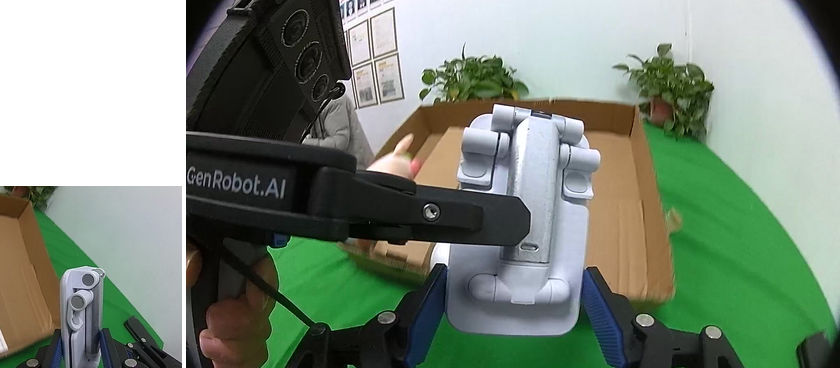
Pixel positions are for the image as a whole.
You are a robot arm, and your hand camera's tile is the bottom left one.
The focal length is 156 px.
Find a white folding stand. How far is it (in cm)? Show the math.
Location: (80, 314)
Endpoints: (61, 323), (101, 326)
Apparent size = sqrt((101 - 61)^2 + (326 - 323)^2) = 40 px
True size ≈ 3.1 cm
Depth = focal length * true size / apparent size = 156 * 3.1 / 40 = 12.1 cm
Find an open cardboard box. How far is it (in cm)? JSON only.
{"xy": [30, 258], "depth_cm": 40.6}
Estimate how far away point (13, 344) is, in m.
0.291
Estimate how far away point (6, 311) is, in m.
0.313
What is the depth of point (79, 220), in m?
0.800
